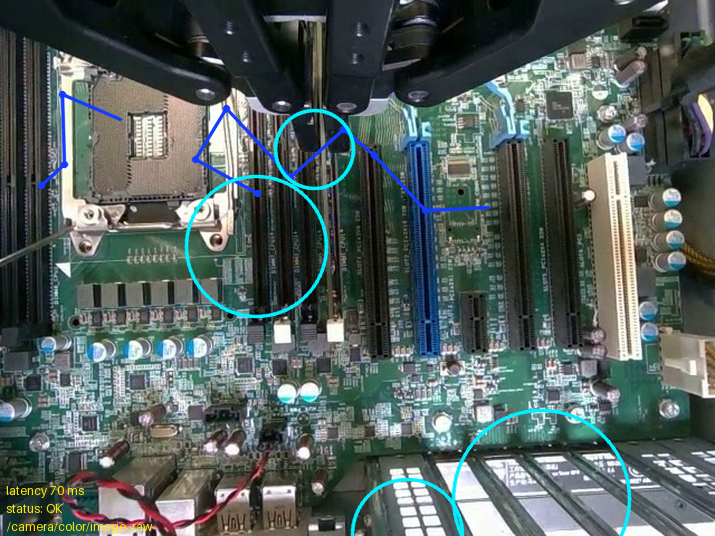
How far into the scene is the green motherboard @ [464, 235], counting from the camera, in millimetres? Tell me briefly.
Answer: I'd estimate 193 millimetres.
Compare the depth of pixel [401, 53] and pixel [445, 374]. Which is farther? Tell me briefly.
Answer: My answer is pixel [445, 374].
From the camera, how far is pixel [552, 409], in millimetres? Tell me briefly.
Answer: Approximately 190 millimetres.
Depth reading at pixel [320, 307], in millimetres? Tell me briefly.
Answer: Maybe 187 millimetres.
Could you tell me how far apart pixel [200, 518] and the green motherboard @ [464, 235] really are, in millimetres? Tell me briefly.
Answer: About 144 millimetres, straight-line.
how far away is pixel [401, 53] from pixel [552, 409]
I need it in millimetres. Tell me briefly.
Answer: My estimate is 162 millimetres.
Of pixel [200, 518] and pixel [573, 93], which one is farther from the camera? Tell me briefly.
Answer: It's pixel [573, 93].
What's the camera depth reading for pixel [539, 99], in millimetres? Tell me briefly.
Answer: Its depth is about 197 millimetres.
